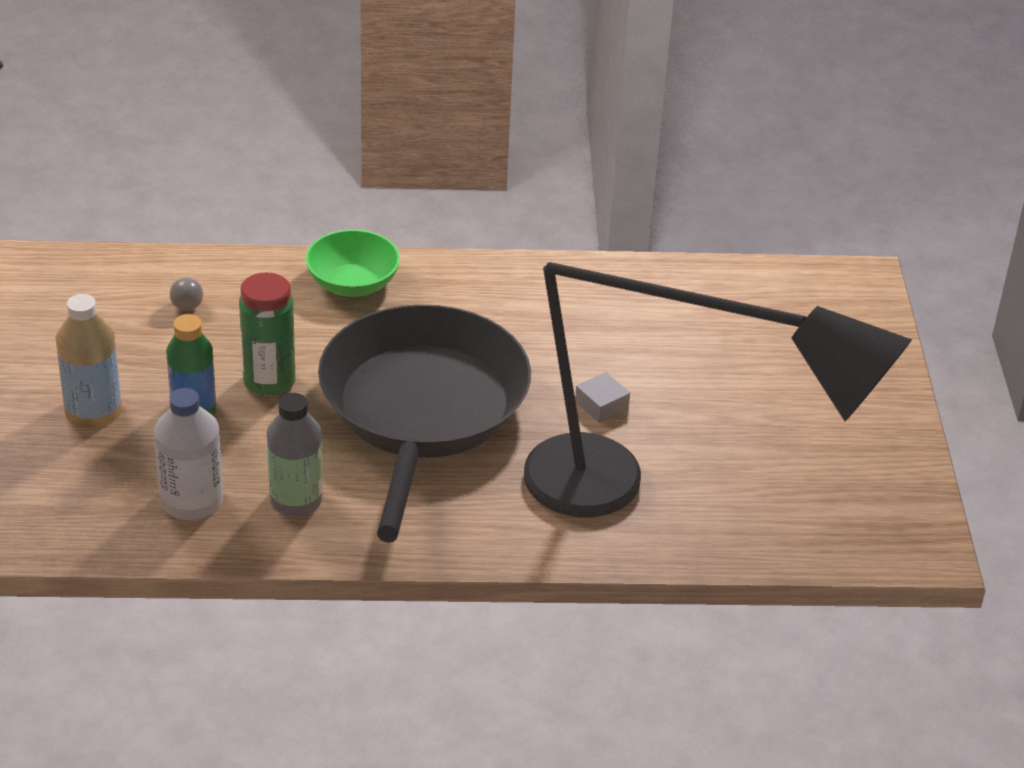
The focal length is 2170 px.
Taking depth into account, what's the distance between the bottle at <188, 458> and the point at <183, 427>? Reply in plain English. The distance of the bottle at <188, 458> from the point at <183, 427> is about 0.03 m.
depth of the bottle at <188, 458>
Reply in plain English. Along the camera's viewing axis, the bottle at <188, 458> is 2.25 m out.
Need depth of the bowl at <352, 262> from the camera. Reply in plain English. The scene depth at the bowl at <352, 262> is 2.66 m.
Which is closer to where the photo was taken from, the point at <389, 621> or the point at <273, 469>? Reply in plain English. The nearer to the camera, of the point at <389, 621> and the point at <273, 469>, is the point at <273, 469>.
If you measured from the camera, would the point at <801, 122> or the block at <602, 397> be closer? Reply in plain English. Of the point at <801, 122> and the block at <602, 397>, the lower depth value goes to the block at <602, 397>.
